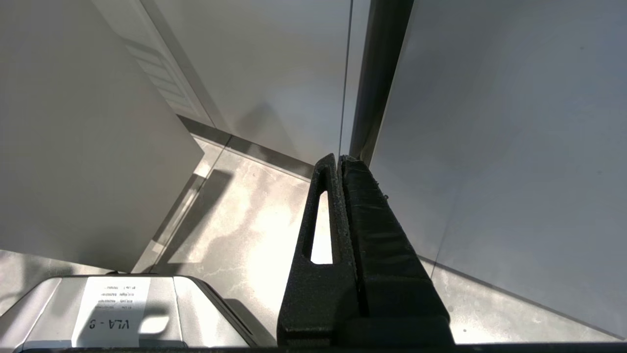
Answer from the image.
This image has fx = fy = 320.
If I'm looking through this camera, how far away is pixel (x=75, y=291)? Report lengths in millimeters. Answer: 477
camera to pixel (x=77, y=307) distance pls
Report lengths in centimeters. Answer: 46.8
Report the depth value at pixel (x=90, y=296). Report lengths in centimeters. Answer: 47.2
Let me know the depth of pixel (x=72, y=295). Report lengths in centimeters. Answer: 47.5
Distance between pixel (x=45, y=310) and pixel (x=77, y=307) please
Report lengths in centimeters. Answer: 5.2
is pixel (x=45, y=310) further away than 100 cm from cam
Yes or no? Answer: no
